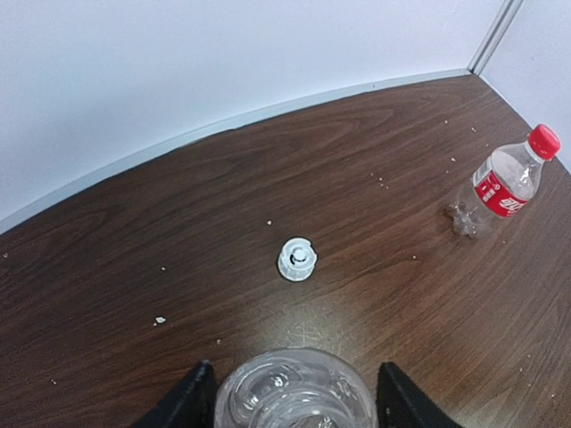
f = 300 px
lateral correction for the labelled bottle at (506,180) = Right.
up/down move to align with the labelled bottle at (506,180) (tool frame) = Up 1 inch.
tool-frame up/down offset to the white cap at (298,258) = You'd move 2 inches down.
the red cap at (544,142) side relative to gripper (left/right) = Right.
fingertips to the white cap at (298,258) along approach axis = 6 inches.
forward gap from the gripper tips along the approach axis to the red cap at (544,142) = 6 inches.
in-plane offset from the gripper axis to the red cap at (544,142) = It's 8 inches right and 3 inches up in the gripper's frame.
